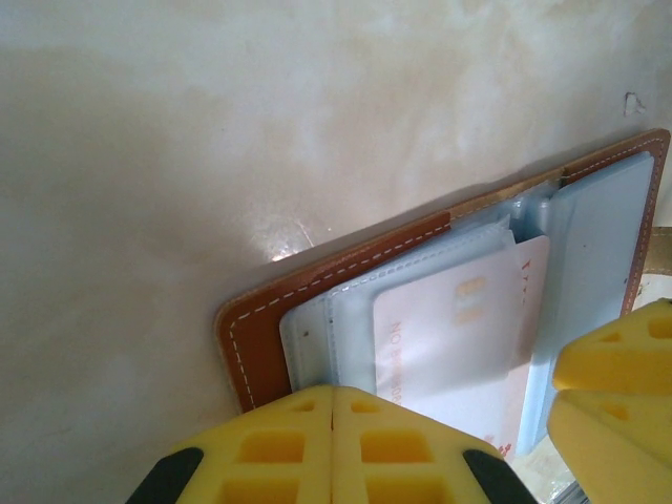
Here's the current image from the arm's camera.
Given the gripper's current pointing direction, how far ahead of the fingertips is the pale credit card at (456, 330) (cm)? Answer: 1.1 centimeters.
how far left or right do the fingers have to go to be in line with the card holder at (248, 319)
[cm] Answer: Left by 1.5 centimeters.
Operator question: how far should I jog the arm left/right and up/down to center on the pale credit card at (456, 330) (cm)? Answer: Right by 2.9 centimeters / up by 1.3 centimeters.
